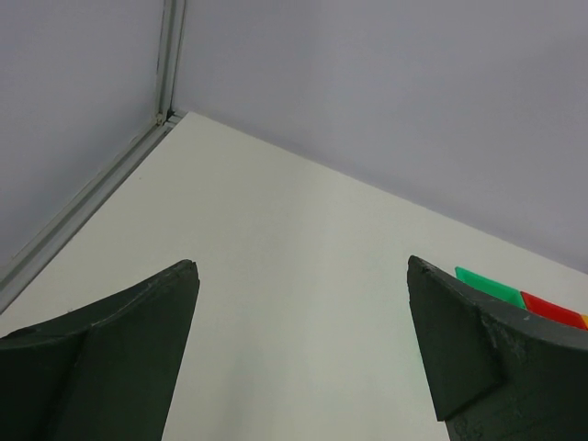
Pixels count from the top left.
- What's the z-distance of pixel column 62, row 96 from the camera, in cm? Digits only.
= 43.2
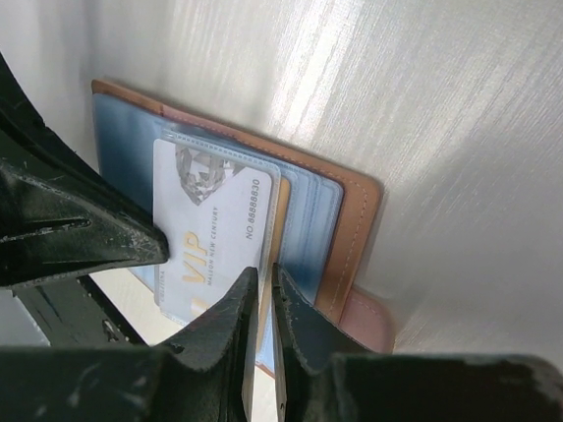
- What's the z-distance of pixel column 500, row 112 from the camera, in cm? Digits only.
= 9.7
